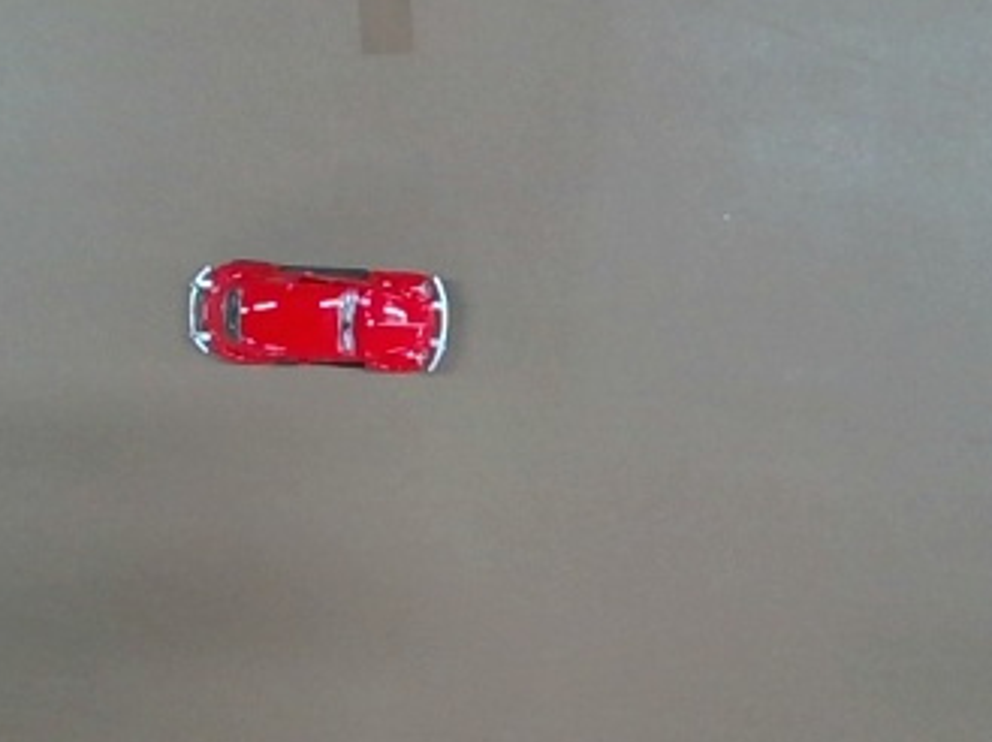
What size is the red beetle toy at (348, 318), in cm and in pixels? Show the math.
Real size: about 11.8 cm
Edge pixels: (191, 309), (447, 324)
Size in pixels = sqrt((447 - 191)^2 + (324 - 309)^2) = 256 px
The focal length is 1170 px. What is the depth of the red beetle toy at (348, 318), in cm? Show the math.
Depth = focal length * real size / size in pixels = 1170 * 11.8 / 256 = 53.9 cm
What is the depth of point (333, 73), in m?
0.526
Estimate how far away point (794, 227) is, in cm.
52.6
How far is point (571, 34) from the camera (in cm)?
51.7
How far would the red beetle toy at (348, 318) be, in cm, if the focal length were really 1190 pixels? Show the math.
Depth = focal length * real size / size in pixels = 1190 * 11.8 / 256 = 54.9 cm
